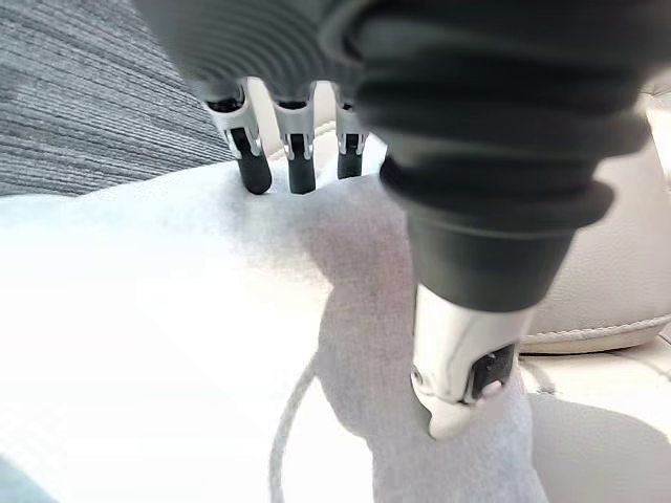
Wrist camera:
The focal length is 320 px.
<question>The surface at (449, 202) to the surface at (152, 193), how far? Answer in a sentence.</question>
<answer>In the real scene, the surface at (449, 202) and the surface at (152, 193) are separated by 5.8 inches, point to point.</answer>
<question>What distance is the surface at (449, 202) from the camera at? Answer in a sentence.</question>
<answer>The camera is separated from the surface at (449, 202) by 2.1 inches.</answer>
<question>Estimate how far from the lens the surface at (247, 106) is. Answer in a sentence.</question>
<answer>The distance between the lens and the surface at (247, 106) is 4.7 inches.</answer>
<question>distance from camera to the surface at (53, 319)? Tell me briefly.</question>
<answer>The surface at (53, 319) is at a depth of 4.8 inches.</answer>
<question>How far do you reckon the surface at (98, 354) is from the surface at (280, 414)? Answer in a sentence.</question>
<answer>The distance separating the surface at (98, 354) and the surface at (280, 414) is roughly 2.8 inches.</answer>
<question>How far is the surface at (152, 193) from me, looking through this camera? Answer in a sentence.</question>
<answer>The estimated depth of the surface at (152, 193) from the camera is 6.0 inches.</answer>
<question>Say the depth of the surface at (98, 354). Answer in a sentence.</question>
<answer>Seen from the camera, the surface at (98, 354) lies at a depth of 4.5 inches.</answer>
